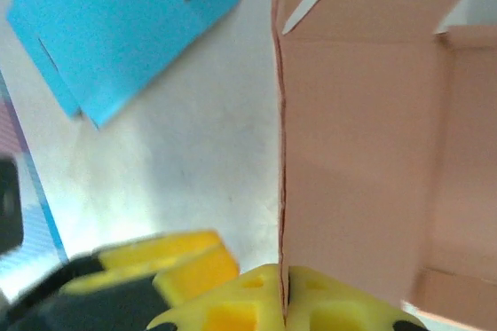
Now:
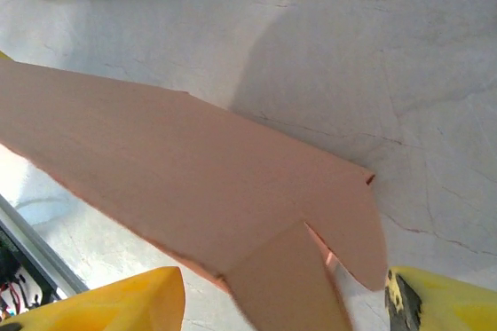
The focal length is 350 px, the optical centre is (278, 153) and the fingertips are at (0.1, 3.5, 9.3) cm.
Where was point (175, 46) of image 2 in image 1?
[247, 83]
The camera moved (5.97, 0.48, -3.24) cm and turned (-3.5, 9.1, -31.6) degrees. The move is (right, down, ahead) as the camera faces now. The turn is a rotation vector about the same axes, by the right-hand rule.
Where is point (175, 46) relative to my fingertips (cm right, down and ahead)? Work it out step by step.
In image 1: (247, 83)
Lens distortion: small
Corrected for the turn = (247, 83) rotated by (3.5, -9.1, 31.6) degrees = (241, 39)
Shift in x = 241 − 175 = 66 px
Pixels from centre = 241 − 278 = -37 px
Depth = (focal length × move right − pixels from centre × move ahead) / shift = (350 × 5.97 − (-37) × (-3.24)) / 66 = (2089.5 − 119.88) / 66 = 1969.62 / 66 = 29.8 cm
Right of the camera = (x − centre x) × depth / focal length = (175 − 278) × 29.8 / 350 = -8.8 cm
Down from the camera = (y − centre y) × depth / focal length = (46 − 153) × 29.8 / 350 = -9.1 cm
From the fingertips = (right, down, depth) − fingertips = (-8.8, -9.1, 29.8) − (0.1, 3.5, 9.3) = (-8.9, -12.6, 20.5) cm
Between the fingers? no
